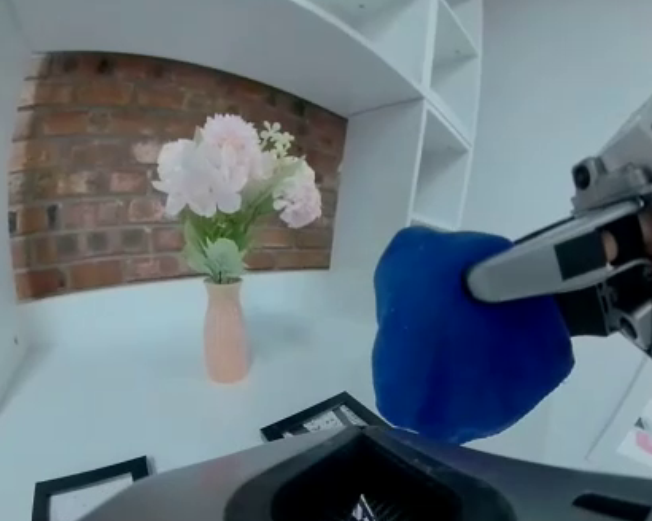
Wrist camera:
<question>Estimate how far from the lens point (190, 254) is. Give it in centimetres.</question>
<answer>24 cm from the camera.</answer>
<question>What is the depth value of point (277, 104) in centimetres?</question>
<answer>The depth is 57 cm.</answer>
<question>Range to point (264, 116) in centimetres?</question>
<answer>Somewhere near 56 cm.</answer>
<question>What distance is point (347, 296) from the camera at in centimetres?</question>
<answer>Point (347, 296) sits about 62 cm away.</answer>
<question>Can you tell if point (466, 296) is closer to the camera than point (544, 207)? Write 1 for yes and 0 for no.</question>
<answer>1</answer>
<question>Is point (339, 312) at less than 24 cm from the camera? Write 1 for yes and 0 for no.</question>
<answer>0</answer>
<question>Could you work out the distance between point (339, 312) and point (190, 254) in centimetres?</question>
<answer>Roughly 40 cm.</answer>
